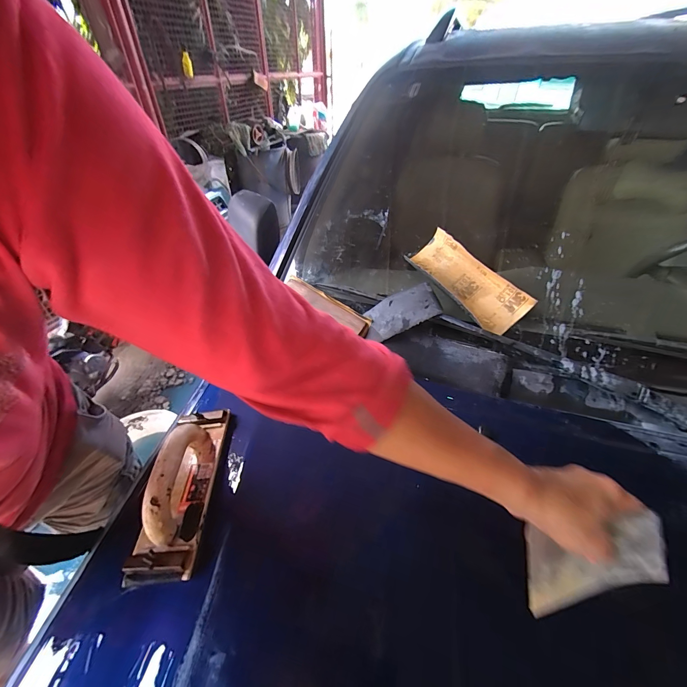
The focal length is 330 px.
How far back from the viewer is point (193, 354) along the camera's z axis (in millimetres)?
210

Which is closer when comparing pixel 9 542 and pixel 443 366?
pixel 9 542

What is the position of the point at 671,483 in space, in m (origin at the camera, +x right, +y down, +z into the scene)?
(0.421, 0.180, 0.420)

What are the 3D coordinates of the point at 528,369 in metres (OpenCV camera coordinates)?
(0.335, 0.046, 0.593)

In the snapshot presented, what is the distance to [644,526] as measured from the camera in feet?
1.06

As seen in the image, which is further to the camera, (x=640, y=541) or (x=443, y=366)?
(x=443, y=366)

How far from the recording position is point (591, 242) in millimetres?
1645

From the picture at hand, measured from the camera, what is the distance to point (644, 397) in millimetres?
517

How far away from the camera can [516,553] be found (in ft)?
1.45

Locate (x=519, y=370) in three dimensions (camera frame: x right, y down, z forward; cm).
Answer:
(31.9, 4.9, 59.3)

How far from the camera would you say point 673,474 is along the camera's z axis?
1.402 feet

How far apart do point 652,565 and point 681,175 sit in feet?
5.83

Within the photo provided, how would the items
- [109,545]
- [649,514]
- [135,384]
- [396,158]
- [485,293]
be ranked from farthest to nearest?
[135,384] → [396,158] → [485,293] → [109,545] → [649,514]

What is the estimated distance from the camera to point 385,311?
0.65 m

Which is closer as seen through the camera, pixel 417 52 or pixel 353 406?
pixel 353 406

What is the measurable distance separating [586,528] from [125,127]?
17.18 inches

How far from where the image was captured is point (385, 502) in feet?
1.73

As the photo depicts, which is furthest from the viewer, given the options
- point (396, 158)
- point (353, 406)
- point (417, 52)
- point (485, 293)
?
point (396, 158)

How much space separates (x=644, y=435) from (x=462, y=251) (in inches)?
16.41

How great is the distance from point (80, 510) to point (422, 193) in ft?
5.97

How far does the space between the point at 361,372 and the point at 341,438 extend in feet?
0.22

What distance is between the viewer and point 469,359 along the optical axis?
61.2 cm

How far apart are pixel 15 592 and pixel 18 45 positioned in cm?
78.6
